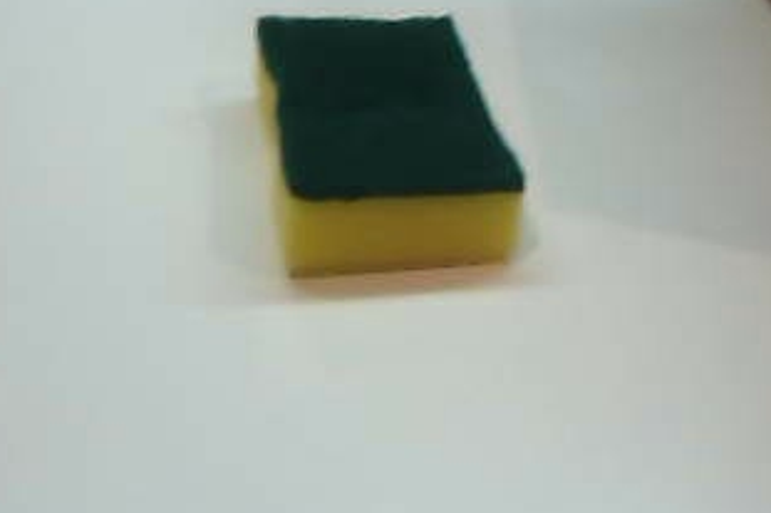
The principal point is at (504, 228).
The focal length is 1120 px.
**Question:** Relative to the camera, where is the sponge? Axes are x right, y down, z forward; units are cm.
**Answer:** (-3.1, -1.7, 32.3)

